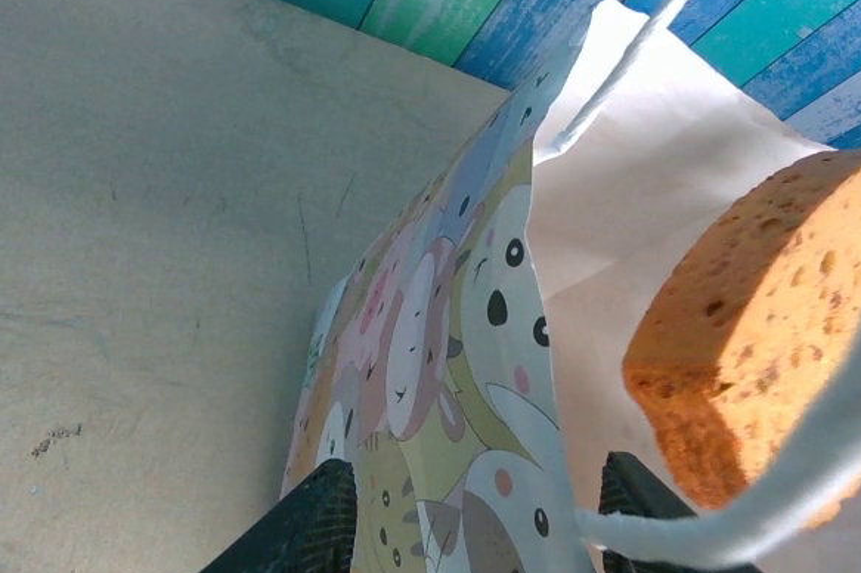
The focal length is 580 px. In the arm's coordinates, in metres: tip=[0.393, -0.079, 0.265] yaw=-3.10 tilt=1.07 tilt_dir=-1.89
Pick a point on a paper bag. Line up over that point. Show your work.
Paper bag: at (431, 389)
Where the gripper would land: (207, 557)
Gap right in the image ~ 0.006 m
Gap up in the image ~ 0.025 m
Image right, in the arm's axes = (cos(yaw), sin(yaw)) = (cos(-3.10), sin(-3.10)) = (-0.999, -0.042)
Image up, in the arm's axes = (-sin(yaw), cos(yaw)) = (0.042, -0.999)
Move = gap right * image right + gap up * image up = 0.006 * (-0.999, -0.042) + 0.025 * (0.042, -0.999) = (-0.005, -0.025) m
Goal = tip + move = (0.393, -0.079) + (-0.005, -0.025) = (0.388, -0.104) m
Length of the move = sqrt((-0.005)**2 + (-0.025)**2) = 0.025 m
Lined up before the move (within 0.02 m)? 0.025 >= 0.02, so no
